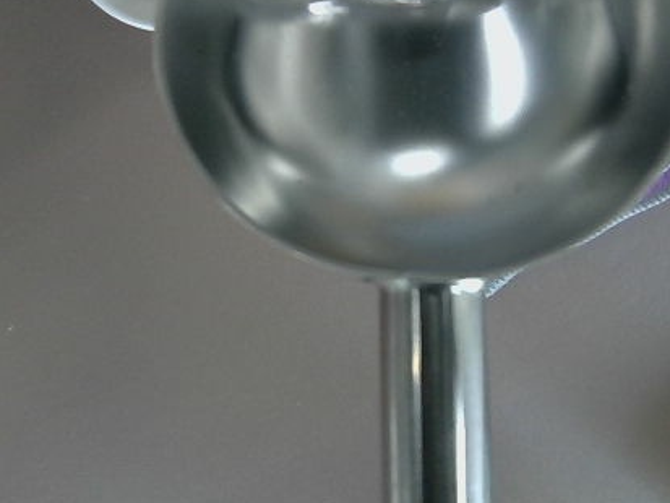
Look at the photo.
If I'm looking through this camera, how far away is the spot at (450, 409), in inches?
Around 4.0in.
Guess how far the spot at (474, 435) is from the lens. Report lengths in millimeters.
103mm.
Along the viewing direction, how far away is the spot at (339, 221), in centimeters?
Somewhere near 12.4cm.
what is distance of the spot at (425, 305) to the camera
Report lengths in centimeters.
Around 10.5cm.
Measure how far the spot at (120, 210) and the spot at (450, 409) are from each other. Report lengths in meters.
The distance is about 0.237m.
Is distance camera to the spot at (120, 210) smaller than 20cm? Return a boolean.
false
